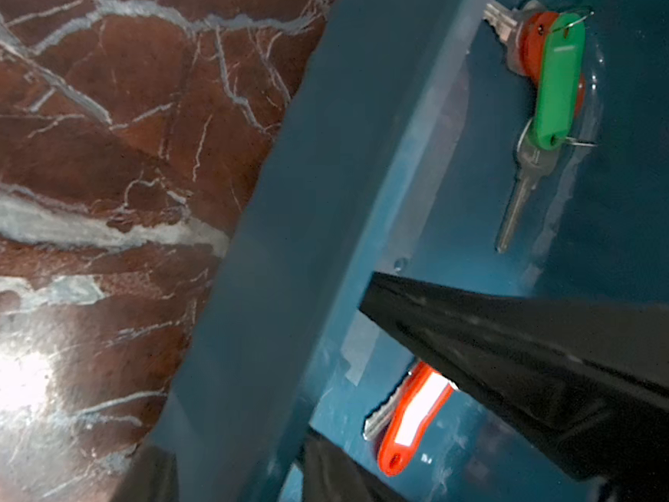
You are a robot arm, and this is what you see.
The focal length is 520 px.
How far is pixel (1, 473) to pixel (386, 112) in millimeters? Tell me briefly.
Straight line: 128 mm.
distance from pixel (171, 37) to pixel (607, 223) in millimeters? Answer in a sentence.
They're about 184 mm apart.
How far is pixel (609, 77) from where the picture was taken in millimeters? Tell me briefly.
224 mm or so.
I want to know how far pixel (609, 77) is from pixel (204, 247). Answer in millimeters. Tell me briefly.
Somewhere around 177 mm.
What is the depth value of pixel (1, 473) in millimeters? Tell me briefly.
About 129 mm.
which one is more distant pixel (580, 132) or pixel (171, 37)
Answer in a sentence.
Pixel (580, 132) is farther.
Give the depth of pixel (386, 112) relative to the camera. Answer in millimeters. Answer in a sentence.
It's about 102 mm away.
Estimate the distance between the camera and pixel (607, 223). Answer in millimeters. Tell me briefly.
227 mm or so.
